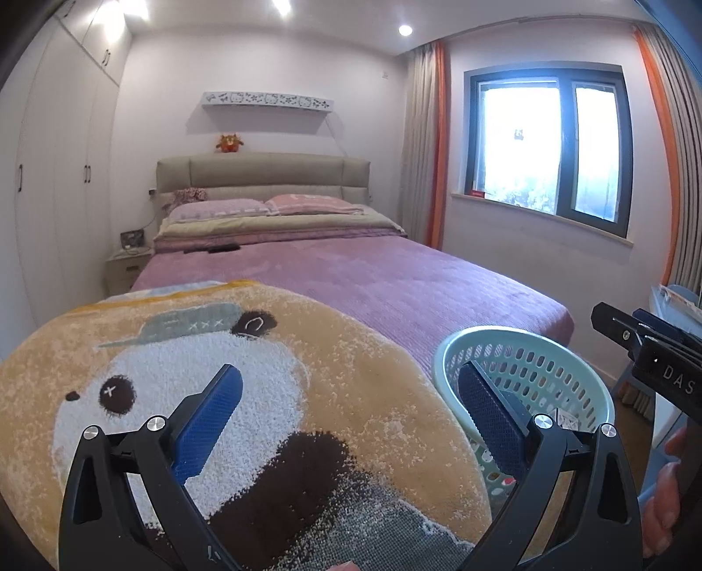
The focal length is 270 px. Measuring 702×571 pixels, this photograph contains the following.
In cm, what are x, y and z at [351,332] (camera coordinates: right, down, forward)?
(0.0, 4.5, 29.7)

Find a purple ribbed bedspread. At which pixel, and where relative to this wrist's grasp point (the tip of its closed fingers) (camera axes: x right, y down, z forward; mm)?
(395, 281), offset (171, -71, 907)

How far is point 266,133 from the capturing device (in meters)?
1.948

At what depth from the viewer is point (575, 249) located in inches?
50.13

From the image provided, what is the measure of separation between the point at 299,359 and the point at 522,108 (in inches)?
94.42

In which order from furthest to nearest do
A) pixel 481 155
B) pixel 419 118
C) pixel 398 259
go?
pixel 419 118
pixel 481 155
pixel 398 259

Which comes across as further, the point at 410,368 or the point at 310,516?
the point at 410,368

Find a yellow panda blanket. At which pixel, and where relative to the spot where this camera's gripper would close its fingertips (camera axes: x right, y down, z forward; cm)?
[260, 401], offset (-7.3, 5.4, 6.6)

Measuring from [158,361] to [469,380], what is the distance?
27.1cm

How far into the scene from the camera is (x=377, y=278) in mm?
1050

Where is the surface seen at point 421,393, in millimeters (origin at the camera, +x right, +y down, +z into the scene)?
(61, 89, 218)

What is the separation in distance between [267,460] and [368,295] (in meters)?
0.757

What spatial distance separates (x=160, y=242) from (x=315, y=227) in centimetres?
95.6

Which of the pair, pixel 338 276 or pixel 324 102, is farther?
pixel 324 102

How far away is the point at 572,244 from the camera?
4.225 feet

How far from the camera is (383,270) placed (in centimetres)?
117.0

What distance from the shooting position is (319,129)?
2139mm

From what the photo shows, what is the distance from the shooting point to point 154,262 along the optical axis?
108.8 centimetres

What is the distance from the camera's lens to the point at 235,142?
5.940ft
